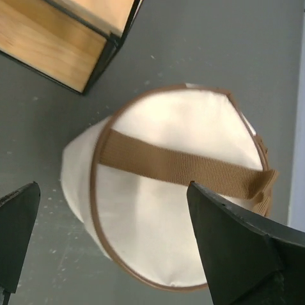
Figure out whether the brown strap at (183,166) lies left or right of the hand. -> Confirmed: right.
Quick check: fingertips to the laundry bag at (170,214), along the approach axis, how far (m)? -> Close to 0.007 meters.
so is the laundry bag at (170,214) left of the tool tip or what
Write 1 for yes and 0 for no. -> 0
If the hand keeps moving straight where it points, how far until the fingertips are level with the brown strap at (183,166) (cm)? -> Approximately 3.7 centimeters.
